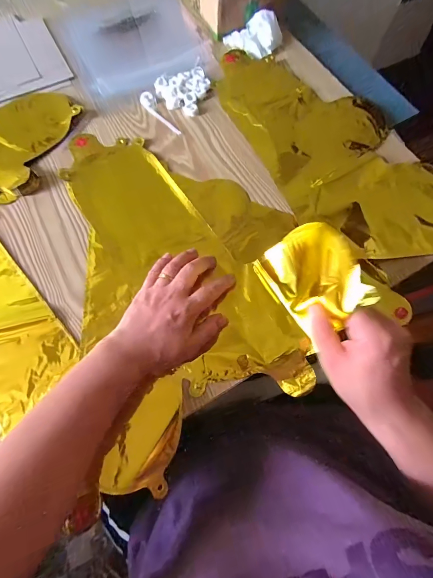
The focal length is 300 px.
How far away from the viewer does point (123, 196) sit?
0.409 meters

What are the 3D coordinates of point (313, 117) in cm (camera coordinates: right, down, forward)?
(14.9, -26.1, 45.5)

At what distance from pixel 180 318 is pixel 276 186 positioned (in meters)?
0.232

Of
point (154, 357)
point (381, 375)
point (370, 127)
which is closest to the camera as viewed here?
point (381, 375)

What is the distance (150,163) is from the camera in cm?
42.0

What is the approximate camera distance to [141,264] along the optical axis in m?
0.382

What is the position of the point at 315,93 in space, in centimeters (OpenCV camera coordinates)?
(15.9, -31.2, 47.5)

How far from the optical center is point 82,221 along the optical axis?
1.309ft

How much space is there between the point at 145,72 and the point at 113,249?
0.329 metres

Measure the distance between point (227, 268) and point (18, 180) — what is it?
0.305 metres

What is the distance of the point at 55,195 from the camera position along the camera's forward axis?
0.410 m

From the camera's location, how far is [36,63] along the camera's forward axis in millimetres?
491

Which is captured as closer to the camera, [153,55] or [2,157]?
[2,157]

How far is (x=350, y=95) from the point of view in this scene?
47.0 centimetres

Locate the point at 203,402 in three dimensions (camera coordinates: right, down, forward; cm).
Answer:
(-1.4, 12.0, 32.5)

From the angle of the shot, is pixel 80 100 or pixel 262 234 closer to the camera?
pixel 262 234

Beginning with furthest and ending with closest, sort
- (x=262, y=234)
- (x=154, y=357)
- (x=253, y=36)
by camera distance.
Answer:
(x=253, y=36)
(x=262, y=234)
(x=154, y=357)

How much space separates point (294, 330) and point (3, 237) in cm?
37.7

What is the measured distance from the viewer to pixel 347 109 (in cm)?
46.5

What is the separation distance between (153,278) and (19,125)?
0.325m

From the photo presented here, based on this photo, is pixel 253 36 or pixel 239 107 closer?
pixel 239 107

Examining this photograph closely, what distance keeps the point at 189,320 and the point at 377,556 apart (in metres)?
0.221

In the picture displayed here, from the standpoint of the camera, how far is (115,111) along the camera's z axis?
461mm
